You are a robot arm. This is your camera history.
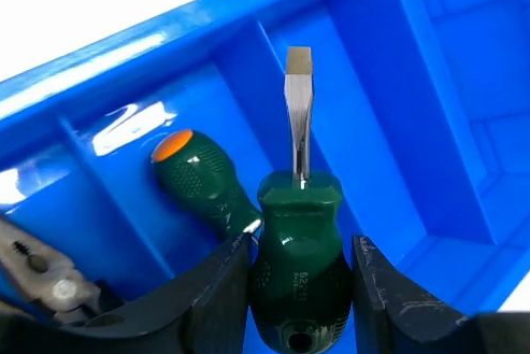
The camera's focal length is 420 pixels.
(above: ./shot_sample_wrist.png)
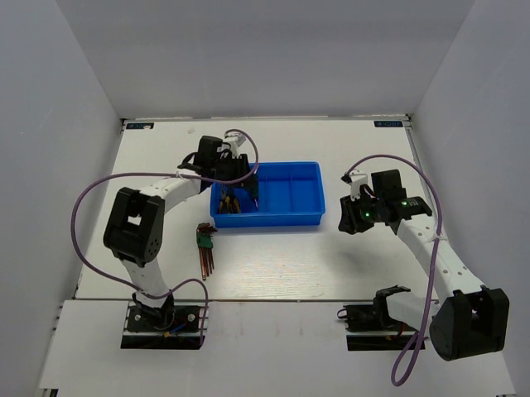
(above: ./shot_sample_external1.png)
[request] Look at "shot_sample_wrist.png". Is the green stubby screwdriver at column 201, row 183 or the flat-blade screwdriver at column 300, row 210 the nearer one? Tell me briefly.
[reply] the flat-blade screwdriver
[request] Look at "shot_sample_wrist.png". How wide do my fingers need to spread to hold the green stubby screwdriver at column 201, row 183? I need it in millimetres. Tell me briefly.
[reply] Probably around 31 mm.
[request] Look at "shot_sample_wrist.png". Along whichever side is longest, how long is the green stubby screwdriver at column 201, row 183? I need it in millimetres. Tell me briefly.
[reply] Roughly 58 mm.
